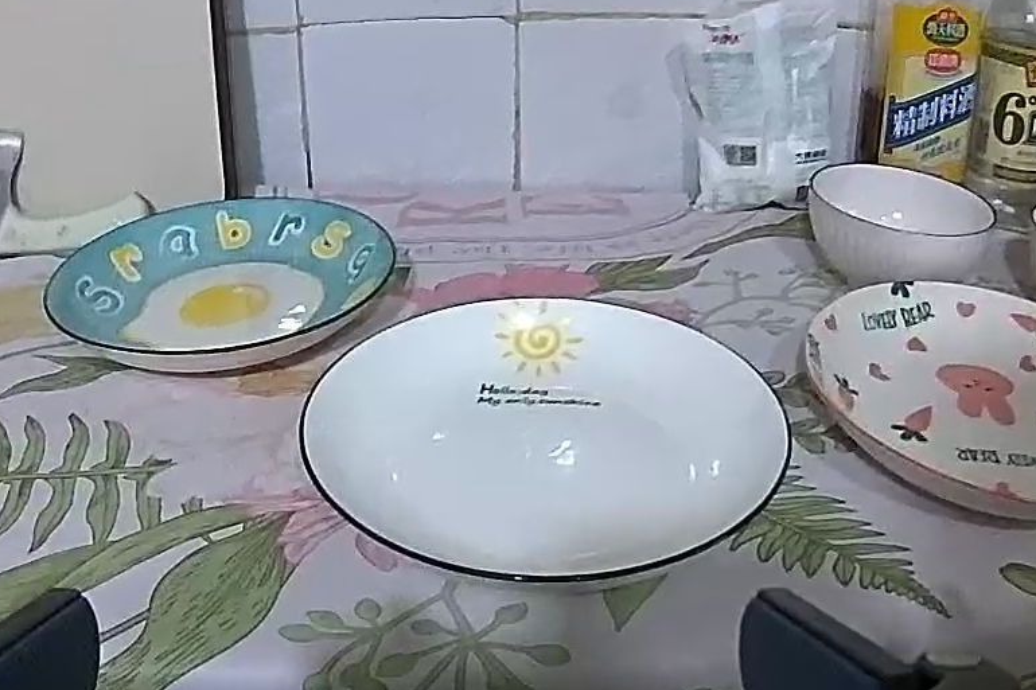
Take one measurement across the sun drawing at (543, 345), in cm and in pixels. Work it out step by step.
Physical size ≈ 4.0 cm
Edge pixels: (495, 337), (574, 351)
Size in pixels = sqrt((574 - 495)^2 + (351 - 337)^2) = 80 px
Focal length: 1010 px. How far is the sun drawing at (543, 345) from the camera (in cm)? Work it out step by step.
Distance = focal length * physical size / size in pixels = 1010 * 4.0 / 80 = 50.5 cm
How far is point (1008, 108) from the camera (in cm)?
61.9
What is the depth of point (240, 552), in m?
0.401
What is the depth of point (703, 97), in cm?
65.3
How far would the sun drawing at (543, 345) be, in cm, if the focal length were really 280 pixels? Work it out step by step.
Distance = focal length * physical size / size in pixels = 280 * 4.0 / 80 = 14.0 cm
